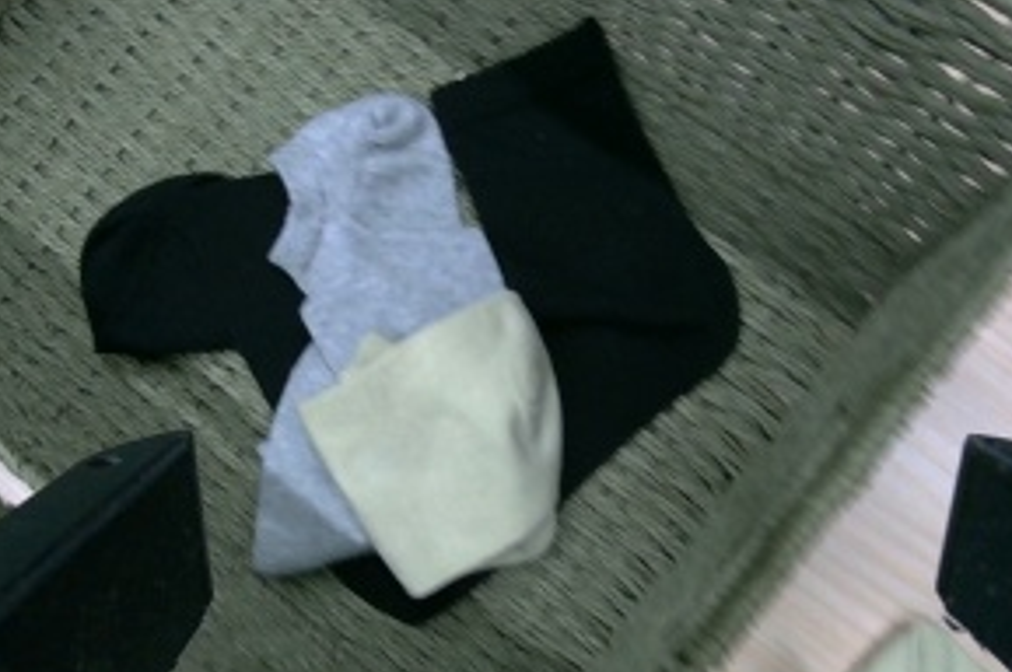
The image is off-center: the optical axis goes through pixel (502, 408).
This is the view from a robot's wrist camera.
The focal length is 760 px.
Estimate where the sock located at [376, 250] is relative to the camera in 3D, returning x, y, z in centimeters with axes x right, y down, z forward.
(-4.7, -5.9, 28.3)
